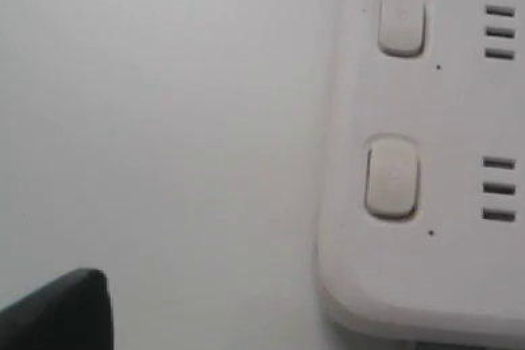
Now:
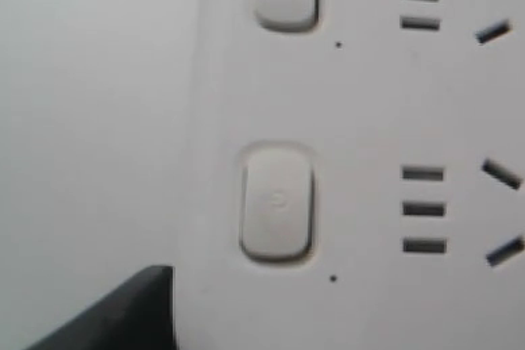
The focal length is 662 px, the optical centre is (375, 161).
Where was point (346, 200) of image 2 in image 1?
[441, 178]
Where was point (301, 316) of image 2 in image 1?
[408, 257]
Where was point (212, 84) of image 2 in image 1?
[347, 92]
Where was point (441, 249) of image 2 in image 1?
[512, 218]
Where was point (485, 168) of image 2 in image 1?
out of view
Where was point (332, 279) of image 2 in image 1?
[430, 233]
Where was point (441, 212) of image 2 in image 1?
[512, 192]
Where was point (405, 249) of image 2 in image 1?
[484, 216]
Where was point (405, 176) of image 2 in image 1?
[485, 164]
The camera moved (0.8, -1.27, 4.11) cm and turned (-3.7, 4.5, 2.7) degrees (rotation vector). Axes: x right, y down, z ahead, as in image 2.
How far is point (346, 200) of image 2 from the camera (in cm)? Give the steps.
Same point in image 1: (441, 178)
Lens distortion: small
Without the rotation = (441, 178) rotated by (3.7, -4.5, -2.7) degrees = (389, 133)
Disparity in y = 133 - 200 = -67 px
Pixels from centre = 133 - 161 = -28 px
Depth = (focal length × move down - pixels from centre × move ahead) / disparity = (662 × (-1.27) - (-28) × 4.11) / (-67) = (-840.74 - (-115.08)) / (-67) = -725.66 / (-67) = 10.8 cm
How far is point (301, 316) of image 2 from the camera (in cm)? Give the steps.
Same point in image 1: (408, 257)
Lens distortion: small
Without the rotation = (408, 257) rotated by (3.7, -4.5, -2.7) degrees = (359, 213)
Disparity in y = 213 - 316 = -103 px
Pixels from centre = 213 - 161 = 52 px
Depth = (focal length × move down - pixels from centre × move ahead) / disparity = (662 × (-1.27) - 52 × 4.11) / (-103) = (-840.74 - 213.72) / (-103) = -1054.46 / (-103) = 10.2 cm
